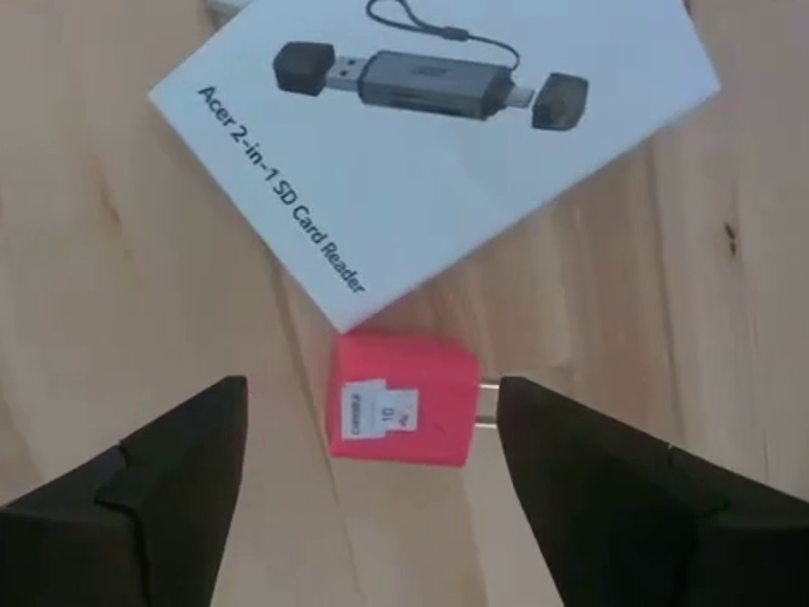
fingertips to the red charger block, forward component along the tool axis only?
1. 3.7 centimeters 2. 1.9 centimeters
1. 3.7 centimeters
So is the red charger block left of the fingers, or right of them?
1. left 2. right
2. right
